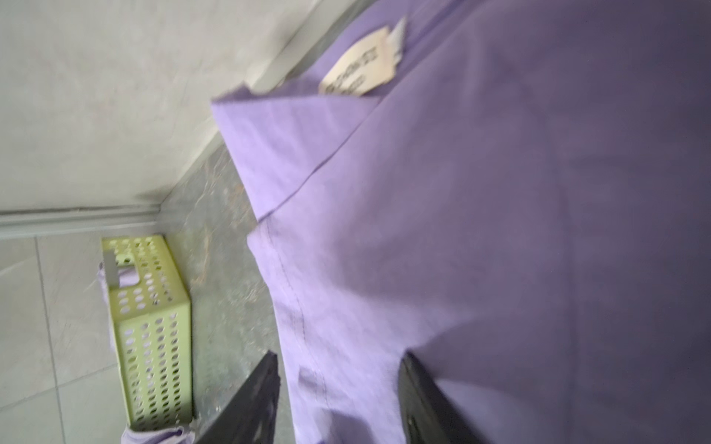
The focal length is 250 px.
Q: Suppose the pale green perforated basket at x=154, y=326 gets flicked horizontally so it crosses the whole picture before leaving. Does it go left or right?
A: Right.
Q: Turning the photo upside down by flipping it top to bottom, on which side would the pale green perforated basket at x=154, y=326 appear, left or right?
A: Left.
